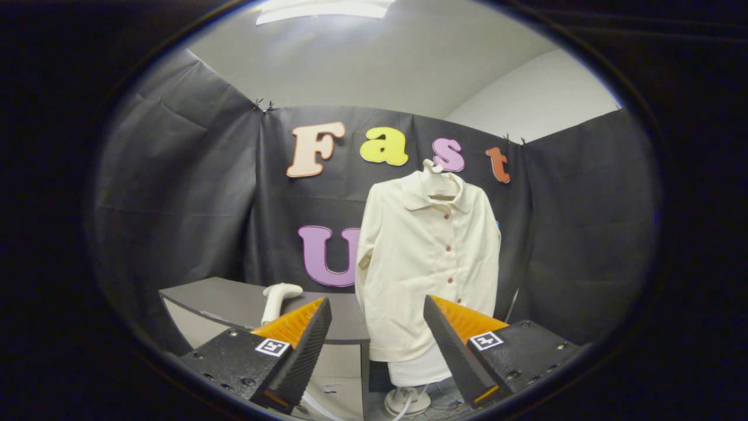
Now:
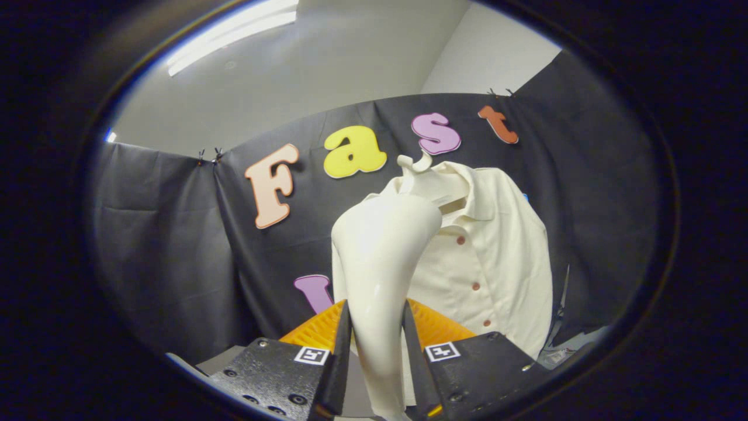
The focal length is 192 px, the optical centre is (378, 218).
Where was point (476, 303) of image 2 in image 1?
[446, 261]
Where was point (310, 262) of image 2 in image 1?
[322, 215]
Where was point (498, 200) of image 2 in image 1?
[474, 204]
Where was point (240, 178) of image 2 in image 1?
[286, 132]
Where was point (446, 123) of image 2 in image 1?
[459, 150]
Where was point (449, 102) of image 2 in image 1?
[468, 135]
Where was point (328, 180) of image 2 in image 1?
[359, 159]
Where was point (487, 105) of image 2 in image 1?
[497, 147]
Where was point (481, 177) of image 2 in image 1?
[469, 188]
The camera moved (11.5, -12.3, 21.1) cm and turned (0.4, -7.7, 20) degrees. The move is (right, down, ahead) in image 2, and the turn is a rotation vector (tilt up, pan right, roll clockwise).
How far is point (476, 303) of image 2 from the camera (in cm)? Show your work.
Same point in image 1: (446, 261)
Lens distortion: too large to triangulate
Depth by eye: about 27.7 cm
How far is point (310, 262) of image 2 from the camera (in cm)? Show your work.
Same point in image 1: (322, 215)
Lens distortion: too large to triangulate
Depth by eye: about 63.8 cm
